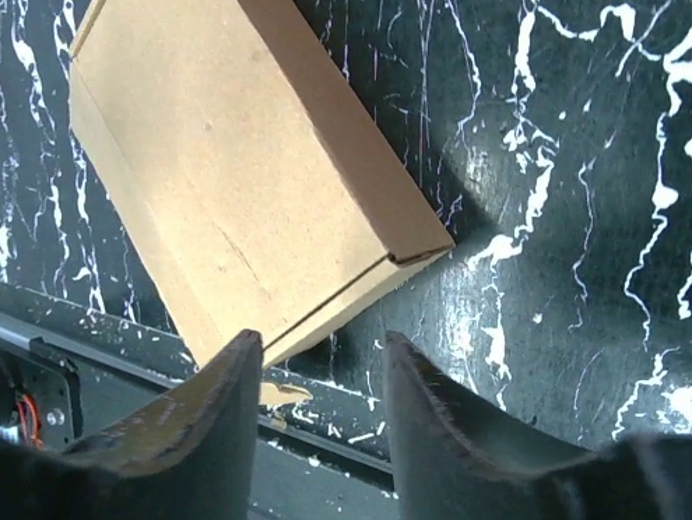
From the camera, how far is the surface at (431, 25)? Report lengths in centimetres. A rough figure will do. Just the number.
22
Depth to the surface at (371, 484), please. Report lengths in centimetres. A rough figure will do. Just the number.
26
Work out how far the surface at (638, 139) is from the camera's viewpoint. Report lengths in centimetres. A rough figure will do. Just the number.
18
What depth would a depth sensor at the camera report for the surface at (684, 182)? Report lengths in centimetres. A rough figure will do. Just the number.
18
Depth estimate for the surface at (562, 3), please. Report lengths in centimetres. A rough figure will do. Just the number.
19
Camera distance of the surface at (652, 52)? Report lengths in centimetres. A rough figure will do. Just the number.
18
Please report the distance between the lens and the surface at (534, 74). Report lengths in centimetres. A rough figure will do. Just the number.
20
